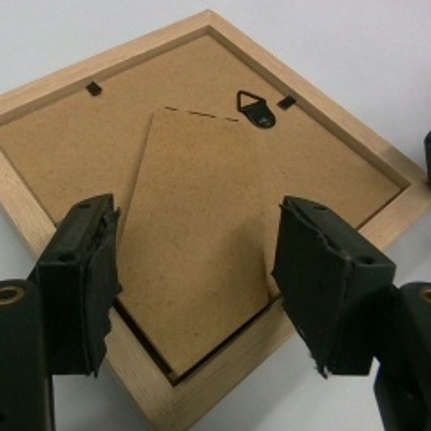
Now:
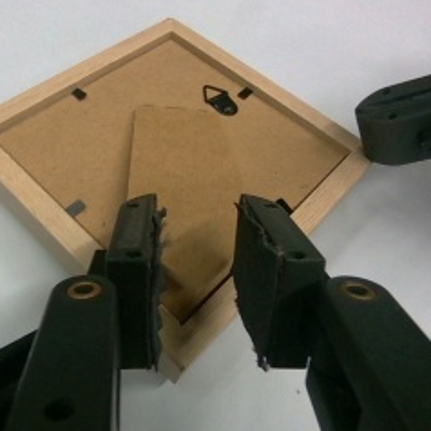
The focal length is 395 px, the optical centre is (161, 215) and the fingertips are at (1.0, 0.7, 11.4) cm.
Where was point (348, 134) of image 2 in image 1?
[410, 164]
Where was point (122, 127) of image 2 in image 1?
[136, 131]
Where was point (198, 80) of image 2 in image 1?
[233, 84]
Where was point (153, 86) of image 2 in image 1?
[179, 86]
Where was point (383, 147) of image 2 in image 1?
out of view
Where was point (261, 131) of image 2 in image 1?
[301, 150]
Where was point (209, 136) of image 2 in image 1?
[236, 151]
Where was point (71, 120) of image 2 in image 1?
[80, 118]
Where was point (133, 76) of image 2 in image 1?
[158, 74]
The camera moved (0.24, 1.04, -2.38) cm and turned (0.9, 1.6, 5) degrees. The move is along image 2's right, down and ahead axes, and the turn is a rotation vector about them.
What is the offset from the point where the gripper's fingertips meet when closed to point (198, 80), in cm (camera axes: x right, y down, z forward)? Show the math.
Same point in image 1: (233, 84)
Lens distortion: small
With the camera's turn undone = (233, 84) rotated by (-0.9, -1.6, -5) degrees = (210, 86)
Disparity in x = 210 - 198 = 12 px
Pixels from centre = 210 - 161 = 49 px
Depth = (focal length · move right - pixels from centre · move ahead) / disparity = (395 · 0.24 - 49 · (-2.38)) / 12 = (94.8 - (-116.62)) / 12 = 211.42 / 12 = 17.6 cm
Right of the camera = (x - centre x) · depth / focal length = (198 - 161) · 17.6 / 395 = 1.6 cm
Down from the camera = (y - centre y) · depth / focal length = (80 - 215) · 17.6 / 395 = -6.0 cm
Offset = (right, down, depth) - fingertips = (1.6, -6.0, 17.6) - (1.0, 0.7, 11.4) = (0.6, -6.7, 6.2) cm
Between the fingers? no
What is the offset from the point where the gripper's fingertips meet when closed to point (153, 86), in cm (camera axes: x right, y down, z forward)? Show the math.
Same point in image 1: (179, 86)
Lens distortion: small
With the camera's turn undone = (179, 86) rotated by (-0.9, -1.6, -5) degrees = (157, 92)
Disparity in y = 92 - 86 = 6 px, too small to triangulate
Depth ≈ 17.6 cm
Right of the camera = (x - centre x) · depth / focal length = (153 - 161) · 17.6 / 395 = -0.4 cm
Down from the camera = (y - centre y) · depth / focal length = (86 - 215) · 17.6 / 395 = -5.7 cm
Offset = (right, down, depth) - fingertips = (-0.4, -5.7, 17.6) - (1.0, 0.7, 11.4) = (-1.4, -6.4, 6.2) cm
Between the fingers? no
